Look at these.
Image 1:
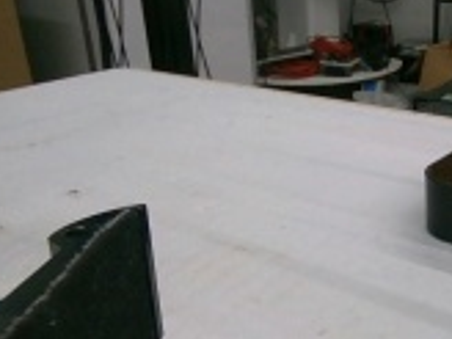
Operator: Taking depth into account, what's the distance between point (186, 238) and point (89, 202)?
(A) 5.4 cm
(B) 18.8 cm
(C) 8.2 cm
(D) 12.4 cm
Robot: (C)
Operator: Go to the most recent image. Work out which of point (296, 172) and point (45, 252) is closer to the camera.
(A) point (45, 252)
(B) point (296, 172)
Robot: (A)
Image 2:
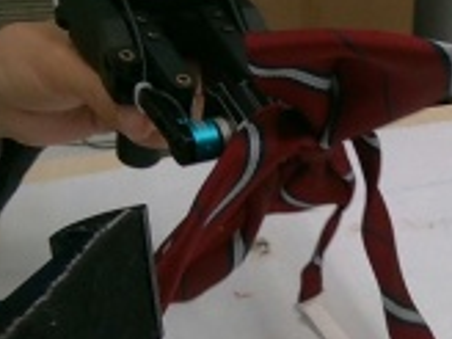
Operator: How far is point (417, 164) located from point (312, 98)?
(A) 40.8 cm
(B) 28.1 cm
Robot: (A)
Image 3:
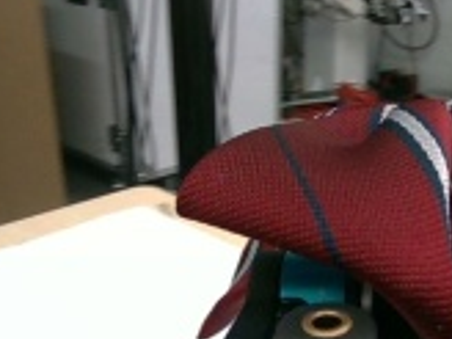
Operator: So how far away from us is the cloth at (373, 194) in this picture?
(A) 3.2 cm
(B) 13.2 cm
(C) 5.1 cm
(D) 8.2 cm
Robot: (D)
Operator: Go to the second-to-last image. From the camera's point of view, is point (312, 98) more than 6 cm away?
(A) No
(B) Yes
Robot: (B)
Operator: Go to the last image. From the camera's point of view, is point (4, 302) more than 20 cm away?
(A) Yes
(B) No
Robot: (A)
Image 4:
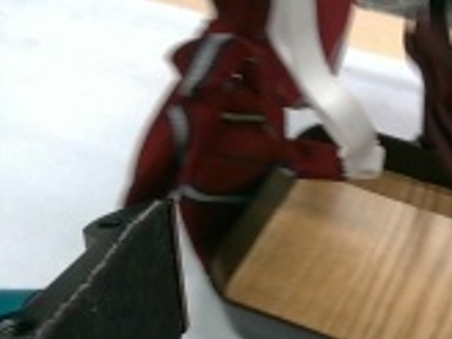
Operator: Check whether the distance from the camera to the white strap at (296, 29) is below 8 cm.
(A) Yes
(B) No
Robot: (B)
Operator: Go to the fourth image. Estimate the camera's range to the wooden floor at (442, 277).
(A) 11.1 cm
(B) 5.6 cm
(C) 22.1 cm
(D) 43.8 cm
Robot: (C)
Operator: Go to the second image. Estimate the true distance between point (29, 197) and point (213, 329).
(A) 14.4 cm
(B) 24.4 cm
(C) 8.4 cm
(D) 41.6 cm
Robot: (B)
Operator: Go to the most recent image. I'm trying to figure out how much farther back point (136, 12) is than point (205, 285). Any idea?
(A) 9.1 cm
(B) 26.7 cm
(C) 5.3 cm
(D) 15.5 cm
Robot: (D)
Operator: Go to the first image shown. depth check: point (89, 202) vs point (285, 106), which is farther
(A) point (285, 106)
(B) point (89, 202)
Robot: (A)
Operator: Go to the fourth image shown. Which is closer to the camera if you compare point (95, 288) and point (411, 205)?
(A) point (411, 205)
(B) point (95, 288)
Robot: (B)
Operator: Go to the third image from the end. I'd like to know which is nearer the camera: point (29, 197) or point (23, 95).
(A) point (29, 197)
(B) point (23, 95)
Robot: (B)
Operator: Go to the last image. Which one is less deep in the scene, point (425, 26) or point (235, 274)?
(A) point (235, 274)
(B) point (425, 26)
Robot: (B)
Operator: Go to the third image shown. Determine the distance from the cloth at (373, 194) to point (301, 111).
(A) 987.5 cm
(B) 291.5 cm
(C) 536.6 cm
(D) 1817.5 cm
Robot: (B)
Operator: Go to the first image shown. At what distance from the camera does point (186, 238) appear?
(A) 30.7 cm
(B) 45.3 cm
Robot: (A)
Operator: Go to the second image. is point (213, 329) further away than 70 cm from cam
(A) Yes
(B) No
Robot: (B)
